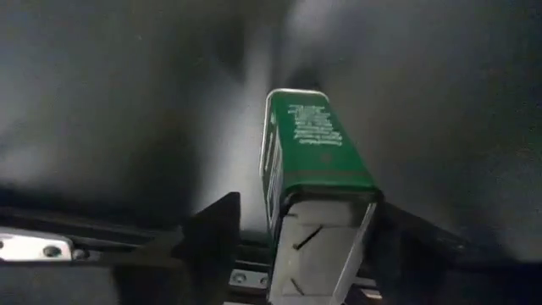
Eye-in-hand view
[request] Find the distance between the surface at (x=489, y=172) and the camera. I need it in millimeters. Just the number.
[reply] 190
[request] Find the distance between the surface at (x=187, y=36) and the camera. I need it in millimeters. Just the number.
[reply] 127
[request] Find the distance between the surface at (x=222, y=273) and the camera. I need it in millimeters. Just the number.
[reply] 81
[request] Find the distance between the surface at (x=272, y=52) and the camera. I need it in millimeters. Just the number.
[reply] 135
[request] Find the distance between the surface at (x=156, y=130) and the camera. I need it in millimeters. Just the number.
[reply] 152
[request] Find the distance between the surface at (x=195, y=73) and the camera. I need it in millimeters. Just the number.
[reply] 137
